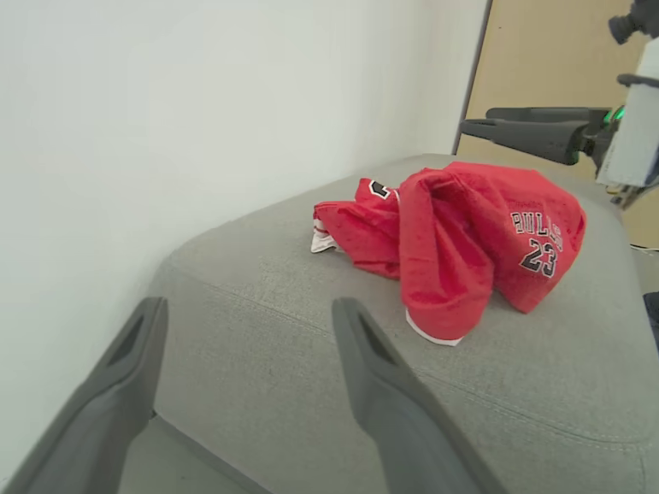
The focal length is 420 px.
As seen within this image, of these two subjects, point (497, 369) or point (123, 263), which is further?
point (123, 263)

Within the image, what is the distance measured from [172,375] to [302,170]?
0.485m

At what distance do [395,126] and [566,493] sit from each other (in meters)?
1.004

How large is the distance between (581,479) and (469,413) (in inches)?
3.45

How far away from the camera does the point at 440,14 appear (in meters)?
1.198

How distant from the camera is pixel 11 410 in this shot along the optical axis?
433 millimetres

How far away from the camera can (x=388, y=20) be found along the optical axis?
3.051 ft

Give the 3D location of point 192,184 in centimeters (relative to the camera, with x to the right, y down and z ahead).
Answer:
(-19.5, -9.1, 57.6)

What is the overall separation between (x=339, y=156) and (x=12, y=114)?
69.5 cm

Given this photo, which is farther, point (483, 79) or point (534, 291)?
point (483, 79)

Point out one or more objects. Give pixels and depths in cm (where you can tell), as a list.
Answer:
- seat [292, 349]: 40.8 cm
- tan panel [557, 32]
- clothing [463, 246]: 39.5 cm

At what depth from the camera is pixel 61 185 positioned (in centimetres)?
40.5

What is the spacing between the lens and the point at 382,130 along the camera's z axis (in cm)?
111.6

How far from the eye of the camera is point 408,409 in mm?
87

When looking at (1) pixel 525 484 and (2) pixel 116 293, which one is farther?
(2) pixel 116 293

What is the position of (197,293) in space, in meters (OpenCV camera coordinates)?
(-0.152, 0.055, 0.464)

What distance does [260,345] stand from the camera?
42.2 cm

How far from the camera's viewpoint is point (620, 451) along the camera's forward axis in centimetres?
33.6
